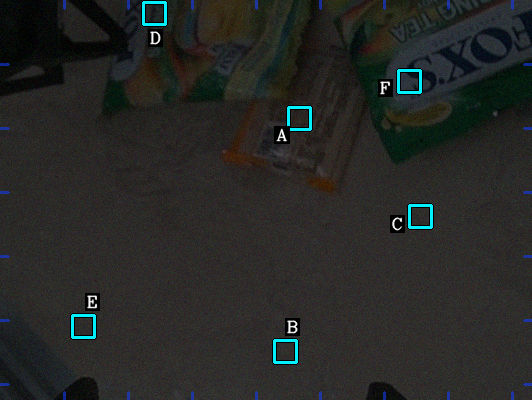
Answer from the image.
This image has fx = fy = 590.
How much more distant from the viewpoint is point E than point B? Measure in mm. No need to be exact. 57 mm
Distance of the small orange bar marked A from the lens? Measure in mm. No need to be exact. 373 mm
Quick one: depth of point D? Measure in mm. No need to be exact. 419 mm
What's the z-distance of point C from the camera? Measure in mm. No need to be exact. 345 mm
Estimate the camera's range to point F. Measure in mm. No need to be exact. 338 mm
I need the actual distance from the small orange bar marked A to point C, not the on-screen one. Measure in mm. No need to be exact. 95 mm
